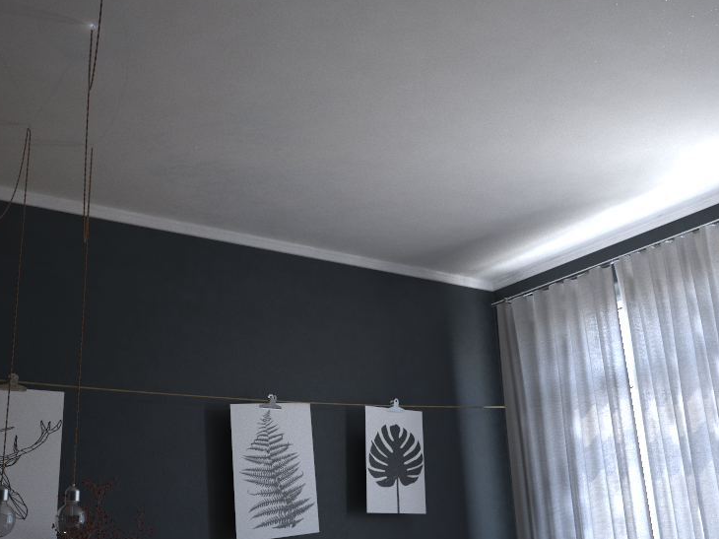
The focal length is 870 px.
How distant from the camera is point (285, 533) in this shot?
14.2ft

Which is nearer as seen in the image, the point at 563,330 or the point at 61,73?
the point at 61,73

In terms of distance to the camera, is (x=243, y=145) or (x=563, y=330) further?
(x=563, y=330)

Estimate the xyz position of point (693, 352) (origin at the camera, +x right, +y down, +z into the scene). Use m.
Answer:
(1.67, 0.41, 4.31)

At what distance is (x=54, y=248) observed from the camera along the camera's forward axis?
4.16 m

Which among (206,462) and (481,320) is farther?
(481,320)

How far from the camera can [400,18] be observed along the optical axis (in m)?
2.94

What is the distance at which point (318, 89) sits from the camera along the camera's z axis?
336 centimetres

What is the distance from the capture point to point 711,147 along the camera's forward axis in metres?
3.99

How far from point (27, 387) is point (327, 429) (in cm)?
157

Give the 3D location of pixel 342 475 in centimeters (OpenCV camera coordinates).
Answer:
(-9, 111, 471)

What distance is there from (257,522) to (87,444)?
890 mm

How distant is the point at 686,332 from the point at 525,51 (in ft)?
6.36

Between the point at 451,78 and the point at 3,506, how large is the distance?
87.2 inches

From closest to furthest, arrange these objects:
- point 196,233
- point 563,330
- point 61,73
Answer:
point 61,73, point 196,233, point 563,330

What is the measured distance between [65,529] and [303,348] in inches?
73.0

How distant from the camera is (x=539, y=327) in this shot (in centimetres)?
517

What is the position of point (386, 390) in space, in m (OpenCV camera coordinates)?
(0.16, 0.70, 5.05)

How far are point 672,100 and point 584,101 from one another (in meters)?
0.37

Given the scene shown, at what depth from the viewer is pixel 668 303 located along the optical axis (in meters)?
4.47

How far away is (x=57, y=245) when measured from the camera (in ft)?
13.7

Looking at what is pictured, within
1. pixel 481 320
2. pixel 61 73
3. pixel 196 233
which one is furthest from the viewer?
pixel 481 320

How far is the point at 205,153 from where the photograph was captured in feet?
12.6
